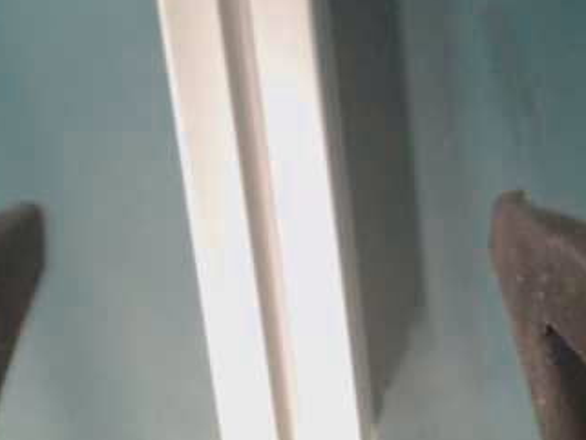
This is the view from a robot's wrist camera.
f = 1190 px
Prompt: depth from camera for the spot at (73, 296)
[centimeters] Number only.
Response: 30.0

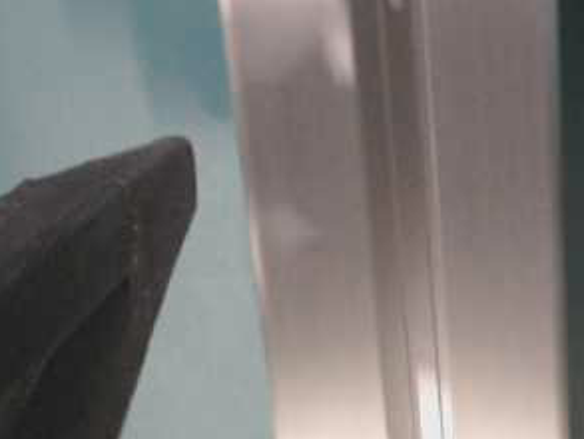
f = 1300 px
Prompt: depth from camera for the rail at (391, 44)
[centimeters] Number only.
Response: 13.7

